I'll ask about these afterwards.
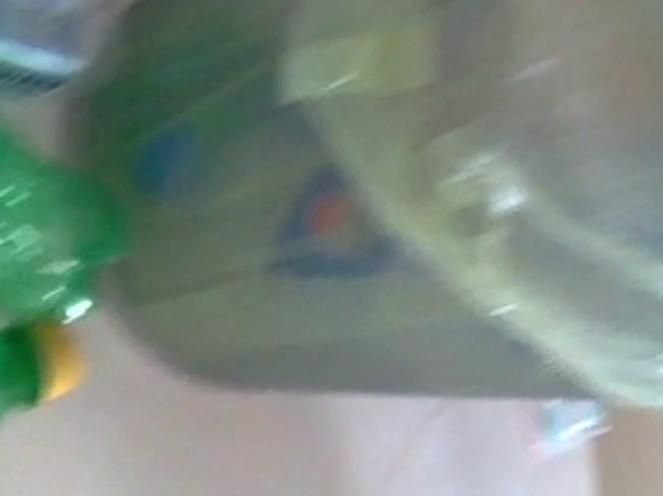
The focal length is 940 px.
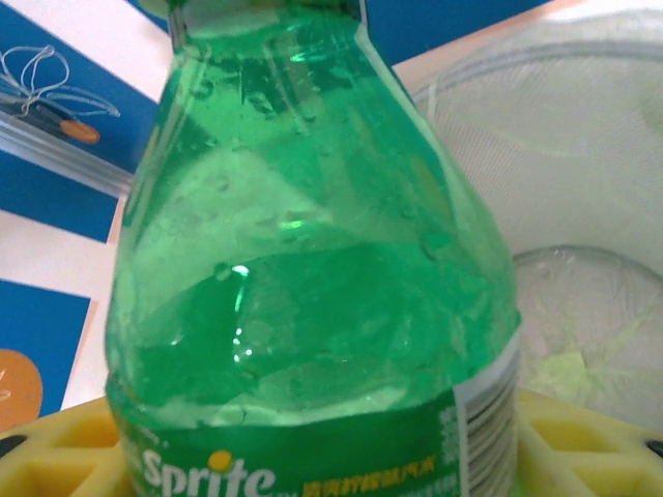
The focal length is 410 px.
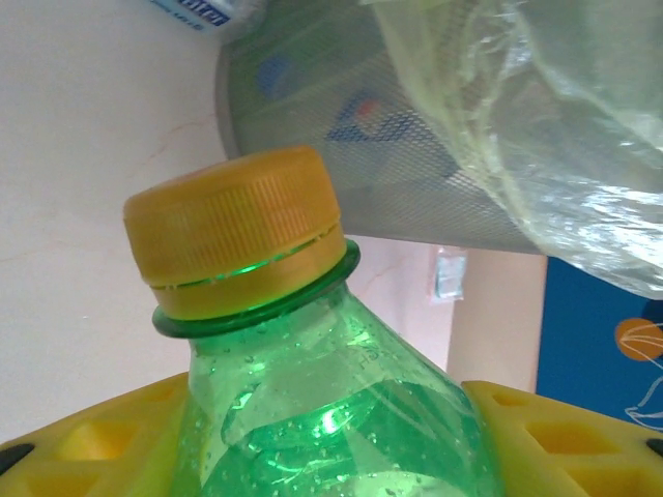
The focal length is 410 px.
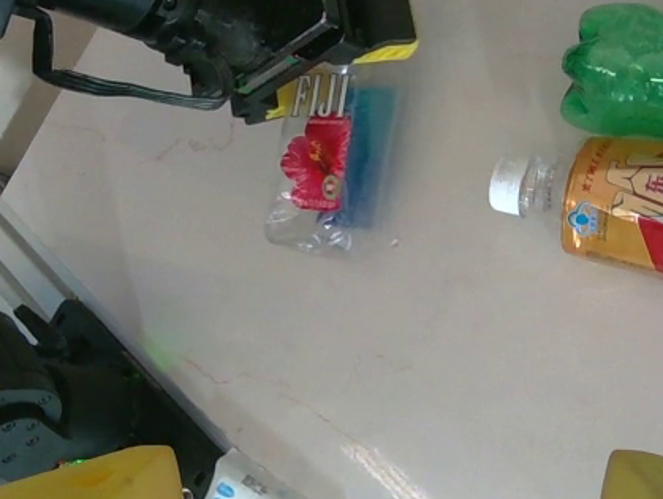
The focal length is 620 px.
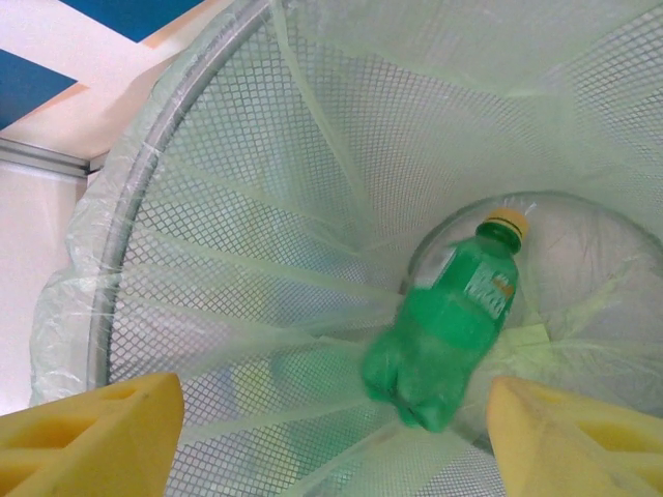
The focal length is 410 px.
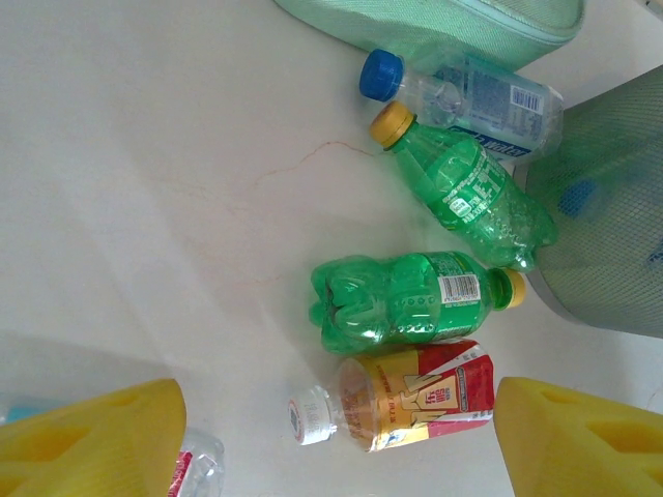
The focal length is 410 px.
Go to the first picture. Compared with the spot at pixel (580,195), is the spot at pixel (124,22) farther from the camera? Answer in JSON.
{"estimate": true}
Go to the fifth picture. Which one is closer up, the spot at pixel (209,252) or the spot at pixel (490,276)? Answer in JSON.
{"estimate": "spot at pixel (209,252)"}
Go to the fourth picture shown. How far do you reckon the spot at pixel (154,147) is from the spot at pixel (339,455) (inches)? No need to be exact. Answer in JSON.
{"estimate_in": 11}
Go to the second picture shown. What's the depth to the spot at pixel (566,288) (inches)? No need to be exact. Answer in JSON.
{"estimate_in": 17}
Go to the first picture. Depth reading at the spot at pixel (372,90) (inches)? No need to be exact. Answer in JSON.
{"estimate_in": 11}
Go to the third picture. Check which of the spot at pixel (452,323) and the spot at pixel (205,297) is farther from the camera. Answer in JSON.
{"estimate": "spot at pixel (452,323)"}
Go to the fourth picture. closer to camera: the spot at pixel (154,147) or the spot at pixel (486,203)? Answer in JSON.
{"estimate": "spot at pixel (486,203)"}
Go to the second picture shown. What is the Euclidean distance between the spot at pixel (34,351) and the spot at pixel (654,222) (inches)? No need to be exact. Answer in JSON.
{"estimate_in": 33}
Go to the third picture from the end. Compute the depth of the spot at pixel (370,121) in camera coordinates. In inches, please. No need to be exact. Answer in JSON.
{"estimate_in": 16}
